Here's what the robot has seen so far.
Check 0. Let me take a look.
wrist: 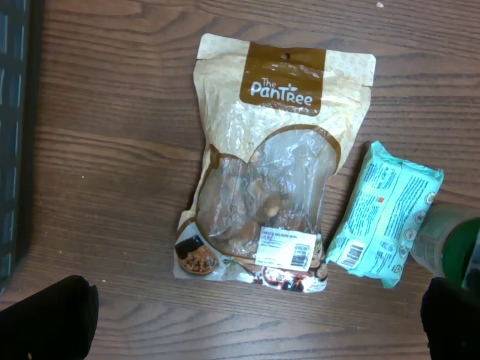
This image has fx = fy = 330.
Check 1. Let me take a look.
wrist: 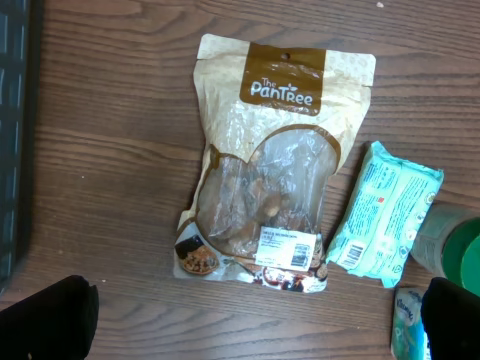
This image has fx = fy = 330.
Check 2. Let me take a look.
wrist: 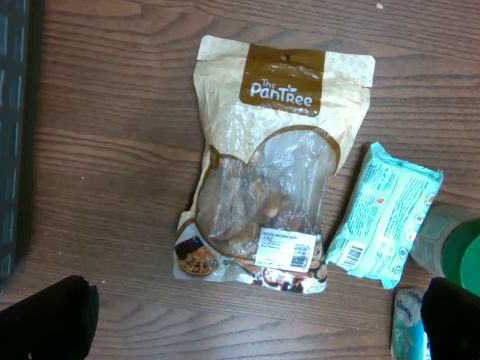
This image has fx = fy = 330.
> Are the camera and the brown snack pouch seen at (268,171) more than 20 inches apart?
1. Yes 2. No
2
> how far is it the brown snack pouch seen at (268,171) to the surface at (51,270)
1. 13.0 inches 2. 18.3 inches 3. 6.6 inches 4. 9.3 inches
4
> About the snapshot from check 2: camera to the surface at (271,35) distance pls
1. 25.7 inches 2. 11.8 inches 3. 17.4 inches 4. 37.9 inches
2
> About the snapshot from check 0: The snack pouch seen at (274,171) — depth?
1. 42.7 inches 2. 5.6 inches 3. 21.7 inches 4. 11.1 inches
4
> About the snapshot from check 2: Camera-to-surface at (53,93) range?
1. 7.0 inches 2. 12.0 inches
2
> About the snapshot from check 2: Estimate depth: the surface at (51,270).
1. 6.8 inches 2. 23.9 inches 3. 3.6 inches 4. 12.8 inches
4
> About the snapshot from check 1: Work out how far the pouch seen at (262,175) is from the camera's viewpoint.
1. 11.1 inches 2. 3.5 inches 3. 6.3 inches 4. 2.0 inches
1
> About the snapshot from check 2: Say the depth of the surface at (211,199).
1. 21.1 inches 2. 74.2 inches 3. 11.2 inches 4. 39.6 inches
3
